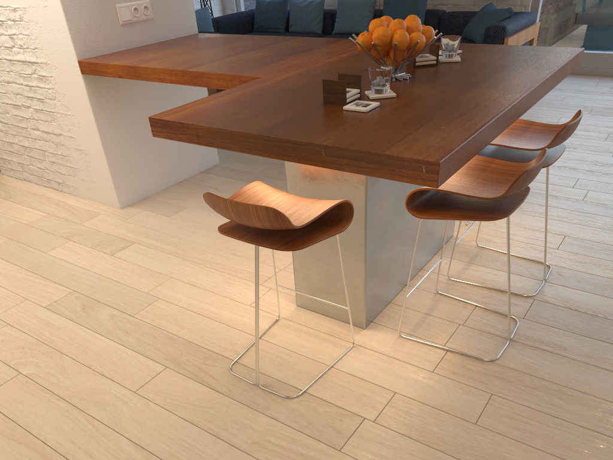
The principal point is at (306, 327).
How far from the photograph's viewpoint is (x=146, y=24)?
10.8ft

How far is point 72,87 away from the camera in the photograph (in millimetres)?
3157

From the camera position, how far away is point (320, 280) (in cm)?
231

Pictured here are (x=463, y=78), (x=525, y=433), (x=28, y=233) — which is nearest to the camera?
(x=525, y=433)

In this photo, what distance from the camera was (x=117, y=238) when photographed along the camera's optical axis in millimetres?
3203

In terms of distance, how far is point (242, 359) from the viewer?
2.20 m

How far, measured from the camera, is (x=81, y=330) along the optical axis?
2439 millimetres

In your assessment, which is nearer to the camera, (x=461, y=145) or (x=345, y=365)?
(x=461, y=145)

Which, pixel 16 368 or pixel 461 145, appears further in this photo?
pixel 16 368

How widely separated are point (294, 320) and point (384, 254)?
51 cm

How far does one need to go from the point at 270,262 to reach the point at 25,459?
1529mm

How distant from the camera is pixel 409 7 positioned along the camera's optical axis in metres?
5.88

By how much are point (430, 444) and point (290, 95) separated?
4.64ft

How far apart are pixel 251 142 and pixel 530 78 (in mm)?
1159

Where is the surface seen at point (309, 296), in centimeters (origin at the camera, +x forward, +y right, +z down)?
(220, 1, -13)

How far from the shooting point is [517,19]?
203 inches

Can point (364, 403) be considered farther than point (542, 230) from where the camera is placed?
No

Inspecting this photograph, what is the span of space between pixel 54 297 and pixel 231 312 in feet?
3.19

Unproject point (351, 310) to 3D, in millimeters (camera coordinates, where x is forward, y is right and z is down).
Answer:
(2301, 197, -74)

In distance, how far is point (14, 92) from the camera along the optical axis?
3542mm

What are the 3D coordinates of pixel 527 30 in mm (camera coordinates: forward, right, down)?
(5313, 2252, -3017)

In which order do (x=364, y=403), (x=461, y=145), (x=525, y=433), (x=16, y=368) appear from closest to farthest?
(x=461, y=145)
(x=525, y=433)
(x=364, y=403)
(x=16, y=368)

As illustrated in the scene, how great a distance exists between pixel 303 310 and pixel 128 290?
0.94m
